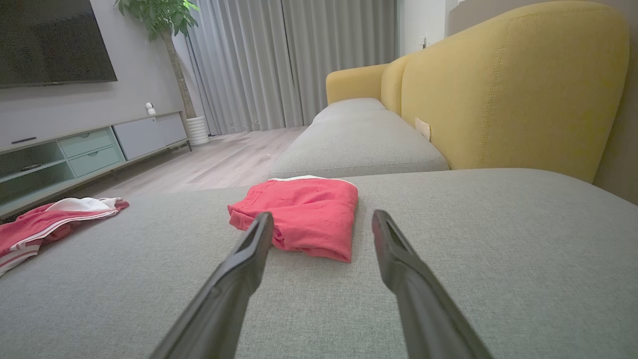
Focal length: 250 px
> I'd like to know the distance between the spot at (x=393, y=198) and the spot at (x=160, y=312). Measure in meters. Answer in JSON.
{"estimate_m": 0.33}
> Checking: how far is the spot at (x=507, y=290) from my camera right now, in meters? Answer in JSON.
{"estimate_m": 0.21}
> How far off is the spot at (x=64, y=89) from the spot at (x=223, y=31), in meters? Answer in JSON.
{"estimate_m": 2.33}
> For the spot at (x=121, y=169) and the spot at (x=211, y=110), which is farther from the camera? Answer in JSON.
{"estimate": "spot at (x=211, y=110)"}
